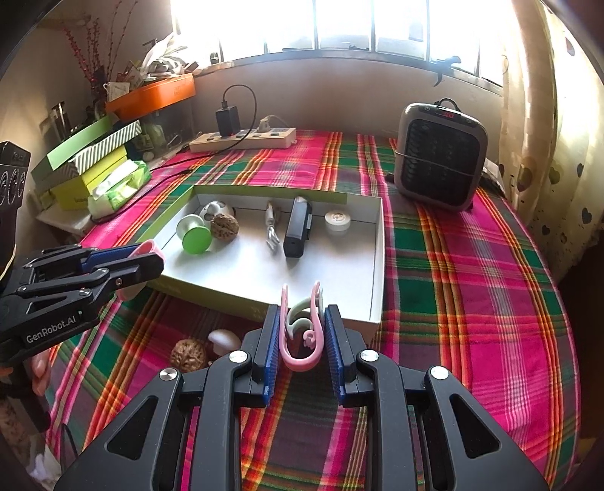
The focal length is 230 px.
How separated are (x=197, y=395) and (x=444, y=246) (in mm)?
261

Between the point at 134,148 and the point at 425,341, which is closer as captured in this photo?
the point at 425,341

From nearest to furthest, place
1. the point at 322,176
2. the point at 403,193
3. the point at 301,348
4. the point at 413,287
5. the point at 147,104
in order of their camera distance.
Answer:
the point at 301,348
the point at 413,287
the point at 403,193
the point at 322,176
the point at 147,104

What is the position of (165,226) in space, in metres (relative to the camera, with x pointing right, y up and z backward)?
(-0.159, 0.032, -0.243)

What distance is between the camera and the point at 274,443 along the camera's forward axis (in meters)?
0.112

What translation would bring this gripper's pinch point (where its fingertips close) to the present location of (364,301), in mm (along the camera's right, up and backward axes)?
(52, -4, -55)

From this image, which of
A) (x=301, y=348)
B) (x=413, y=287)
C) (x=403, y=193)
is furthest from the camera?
(x=403, y=193)

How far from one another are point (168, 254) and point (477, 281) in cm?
33.6

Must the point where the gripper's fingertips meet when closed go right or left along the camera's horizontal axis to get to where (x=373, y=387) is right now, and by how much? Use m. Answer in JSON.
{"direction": "right", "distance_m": 0.023}

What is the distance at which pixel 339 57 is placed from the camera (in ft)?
1.339

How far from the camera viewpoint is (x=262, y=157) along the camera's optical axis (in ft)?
1.348

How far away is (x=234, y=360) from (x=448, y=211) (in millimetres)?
312

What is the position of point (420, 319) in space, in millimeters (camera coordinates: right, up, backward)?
(101, -55, -169)

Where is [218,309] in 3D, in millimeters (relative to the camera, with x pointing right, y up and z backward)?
(-67, -47, -179)

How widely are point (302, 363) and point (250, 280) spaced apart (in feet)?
0.401

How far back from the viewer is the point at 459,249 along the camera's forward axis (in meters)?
0.219

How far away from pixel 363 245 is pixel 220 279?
14.4 centimetres

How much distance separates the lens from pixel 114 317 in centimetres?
18.1

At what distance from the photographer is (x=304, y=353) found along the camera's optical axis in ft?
0.359

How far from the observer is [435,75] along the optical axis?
0.359 metres

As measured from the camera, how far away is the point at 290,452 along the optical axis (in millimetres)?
108

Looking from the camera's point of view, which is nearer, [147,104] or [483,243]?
[483,243]

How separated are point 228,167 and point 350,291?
1.069ft

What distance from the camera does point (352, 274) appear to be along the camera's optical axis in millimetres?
205

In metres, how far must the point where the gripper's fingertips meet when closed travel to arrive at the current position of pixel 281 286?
0.074

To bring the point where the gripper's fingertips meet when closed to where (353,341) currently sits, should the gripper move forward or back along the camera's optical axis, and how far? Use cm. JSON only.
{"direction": "back", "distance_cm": 4.1}
